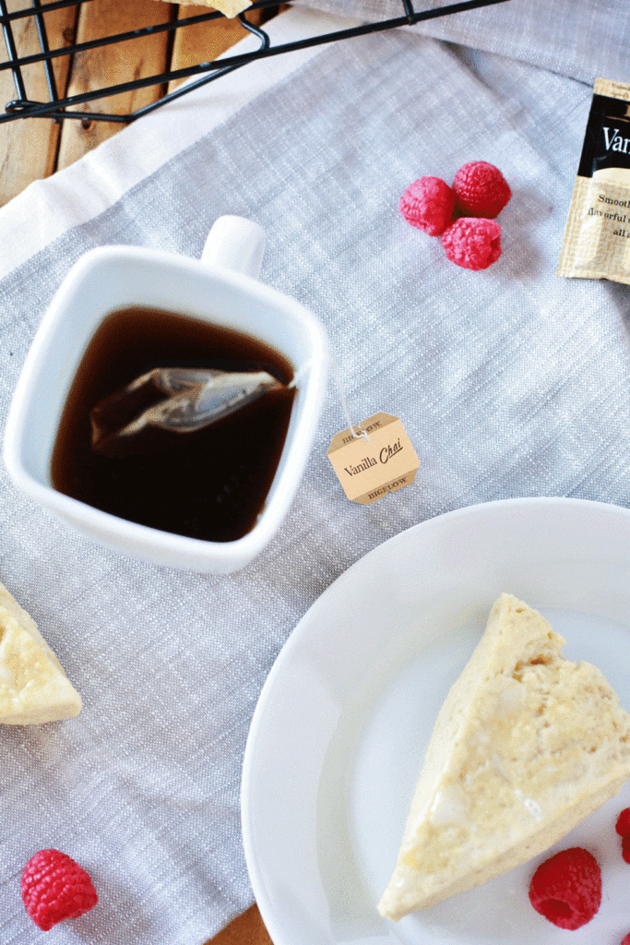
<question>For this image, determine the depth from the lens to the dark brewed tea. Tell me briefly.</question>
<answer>300 millimetres or so.</answer>
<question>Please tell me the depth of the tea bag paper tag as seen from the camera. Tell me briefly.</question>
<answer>About 332 millimetres from the camera.</answer>
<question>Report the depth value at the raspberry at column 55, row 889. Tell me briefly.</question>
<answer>Maybe 334 millimetres.</answer>
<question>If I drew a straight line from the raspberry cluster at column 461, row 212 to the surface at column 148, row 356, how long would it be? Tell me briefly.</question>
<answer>Straight line: 133 millimetres.</answer>
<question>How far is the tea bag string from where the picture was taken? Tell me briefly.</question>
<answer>That's 344 millimetres.</answer>
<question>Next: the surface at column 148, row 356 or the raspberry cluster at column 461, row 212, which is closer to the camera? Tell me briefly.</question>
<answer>Should be the surface at column 148, row 356.</answer>
